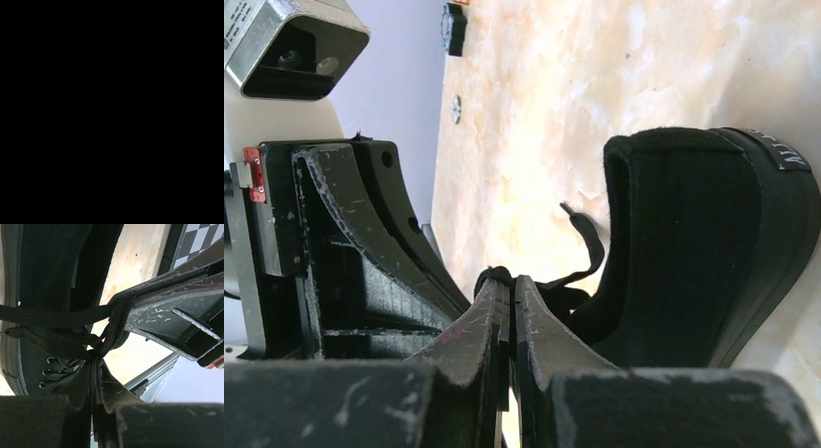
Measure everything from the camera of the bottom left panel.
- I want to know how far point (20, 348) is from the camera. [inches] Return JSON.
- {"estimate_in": 6.6}
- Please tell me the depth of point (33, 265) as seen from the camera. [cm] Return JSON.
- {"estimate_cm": 12.9}
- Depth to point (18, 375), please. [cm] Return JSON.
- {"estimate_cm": 18.3}
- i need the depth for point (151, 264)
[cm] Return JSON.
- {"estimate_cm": 30.2}
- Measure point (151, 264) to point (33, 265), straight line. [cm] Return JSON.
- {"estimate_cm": 21.2}
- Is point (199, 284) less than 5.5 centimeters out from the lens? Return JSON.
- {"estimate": false}
